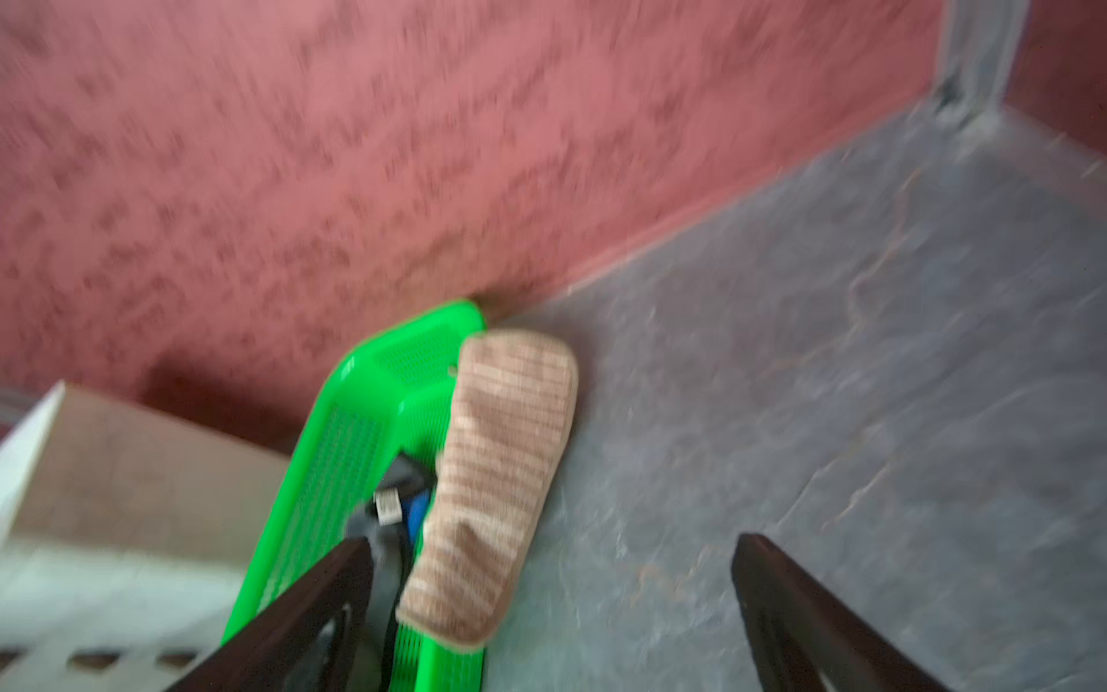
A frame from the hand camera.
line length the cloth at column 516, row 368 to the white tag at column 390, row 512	0.194 metres
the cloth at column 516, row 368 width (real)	0.091 metres
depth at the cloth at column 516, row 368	0.361 metres
